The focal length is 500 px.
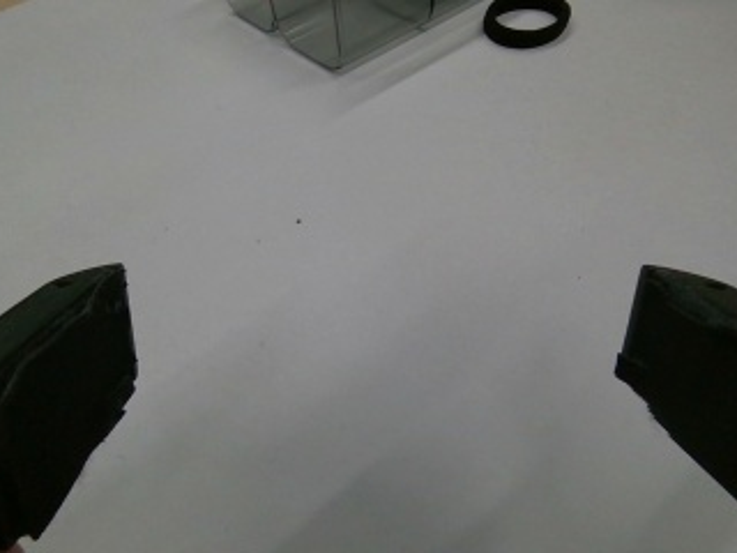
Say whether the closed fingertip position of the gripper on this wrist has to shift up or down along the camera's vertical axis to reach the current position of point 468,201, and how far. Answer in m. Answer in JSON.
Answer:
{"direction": "up", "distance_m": 0.035}

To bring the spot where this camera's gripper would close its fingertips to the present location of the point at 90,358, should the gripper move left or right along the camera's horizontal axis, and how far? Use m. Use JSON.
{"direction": "left", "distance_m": 0.047}

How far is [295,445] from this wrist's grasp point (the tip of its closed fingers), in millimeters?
56

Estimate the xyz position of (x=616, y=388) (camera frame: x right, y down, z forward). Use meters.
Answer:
(0.070, 0.032, 0.146)

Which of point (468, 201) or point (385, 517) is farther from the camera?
point (468, 201)

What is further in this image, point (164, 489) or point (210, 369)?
point (210, 369)

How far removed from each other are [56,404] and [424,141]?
0.596 feet

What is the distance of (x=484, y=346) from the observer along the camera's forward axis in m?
0.156

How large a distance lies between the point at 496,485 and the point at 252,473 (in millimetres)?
66

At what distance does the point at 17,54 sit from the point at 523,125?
0.307 m

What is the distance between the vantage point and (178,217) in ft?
0.655

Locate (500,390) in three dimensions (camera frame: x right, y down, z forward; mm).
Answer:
(38, 33, 147)

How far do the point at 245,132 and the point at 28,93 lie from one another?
5.63 inches

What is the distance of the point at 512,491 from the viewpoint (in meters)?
0.130

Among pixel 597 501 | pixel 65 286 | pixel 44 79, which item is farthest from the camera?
pixel 44 79

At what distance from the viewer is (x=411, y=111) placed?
23.1 cm

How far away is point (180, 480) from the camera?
0.446 ft

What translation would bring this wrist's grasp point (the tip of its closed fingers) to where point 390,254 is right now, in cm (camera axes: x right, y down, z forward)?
(0.4, -1.4, 6.7)

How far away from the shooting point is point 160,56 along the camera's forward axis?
0.922 feet

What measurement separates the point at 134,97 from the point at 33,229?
9.5 centimetres

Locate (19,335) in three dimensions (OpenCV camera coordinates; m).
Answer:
(-0.047, 0.008, 0.064)

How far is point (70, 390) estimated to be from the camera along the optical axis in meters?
0.070

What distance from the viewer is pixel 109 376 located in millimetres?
81

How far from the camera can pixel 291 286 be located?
0.174 meters

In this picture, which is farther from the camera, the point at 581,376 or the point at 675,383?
the point at 581,376

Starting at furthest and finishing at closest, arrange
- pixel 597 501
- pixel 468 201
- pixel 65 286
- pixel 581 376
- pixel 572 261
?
pixel 468 201
pixel 572 261
pixel 581 376
pixel 597 501
pixel 65 286

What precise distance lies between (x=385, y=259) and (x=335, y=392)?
53 mm
